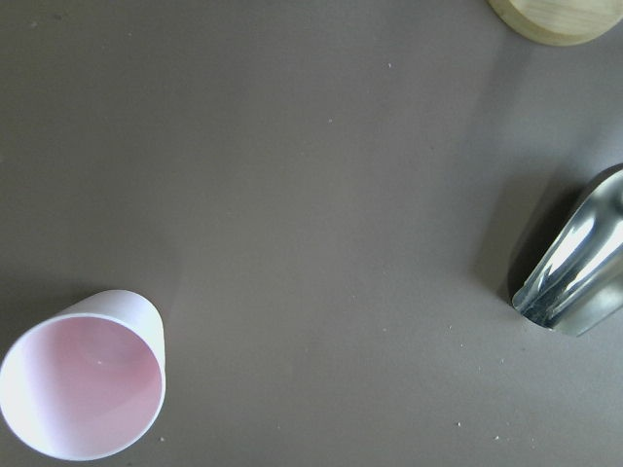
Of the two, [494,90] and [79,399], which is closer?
[79,399]

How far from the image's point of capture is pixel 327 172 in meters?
0.314

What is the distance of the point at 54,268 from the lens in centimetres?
28.6

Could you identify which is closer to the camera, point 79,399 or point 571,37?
point 79,399

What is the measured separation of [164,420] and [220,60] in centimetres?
24.8

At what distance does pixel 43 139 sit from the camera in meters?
0.275

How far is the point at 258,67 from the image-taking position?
29.5 cm

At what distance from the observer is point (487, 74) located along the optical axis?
1.078ft

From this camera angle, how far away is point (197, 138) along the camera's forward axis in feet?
0.962

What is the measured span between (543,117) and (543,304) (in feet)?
0.470

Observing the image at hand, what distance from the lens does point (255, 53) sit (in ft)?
0.963

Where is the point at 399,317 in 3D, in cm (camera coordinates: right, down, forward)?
(6.6, 6.5, 34.1)

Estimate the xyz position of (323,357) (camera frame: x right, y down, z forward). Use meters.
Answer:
(0.008, 0.093, 0.332)

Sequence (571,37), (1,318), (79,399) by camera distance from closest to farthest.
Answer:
(79,399) < (1,318) < (571,37)

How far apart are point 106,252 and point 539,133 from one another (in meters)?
0.324

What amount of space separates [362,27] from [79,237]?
23.2cm

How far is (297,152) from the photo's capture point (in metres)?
0.308

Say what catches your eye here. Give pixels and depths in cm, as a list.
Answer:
- metal scoop [574,268]: 33.6 cm
